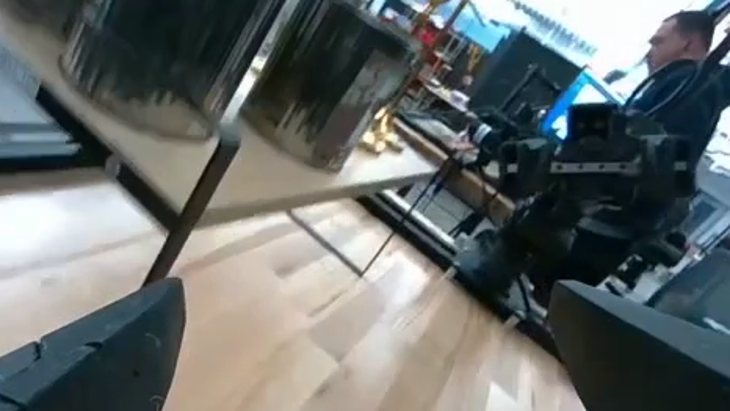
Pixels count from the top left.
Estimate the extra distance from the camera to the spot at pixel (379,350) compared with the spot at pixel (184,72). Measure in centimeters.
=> 26.7cm.
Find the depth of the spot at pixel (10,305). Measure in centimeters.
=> 28.0cm.
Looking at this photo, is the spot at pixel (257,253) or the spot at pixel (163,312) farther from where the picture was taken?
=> The spot at pixel (257,253).
